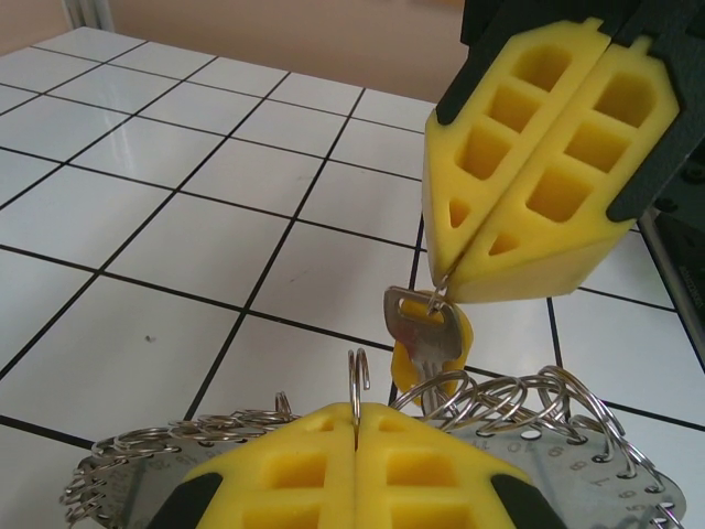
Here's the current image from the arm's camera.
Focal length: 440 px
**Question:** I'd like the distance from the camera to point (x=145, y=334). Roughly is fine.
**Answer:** 25 cm

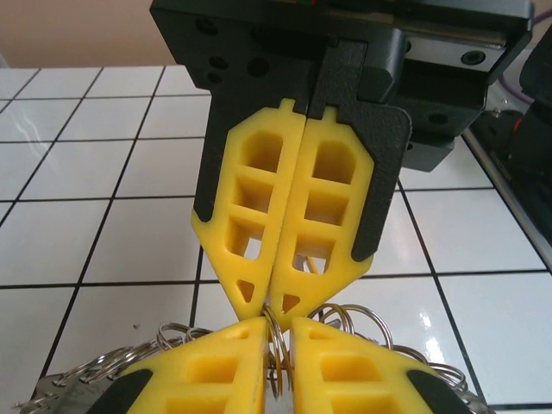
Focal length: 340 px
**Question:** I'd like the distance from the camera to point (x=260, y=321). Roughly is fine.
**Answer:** 9 cm

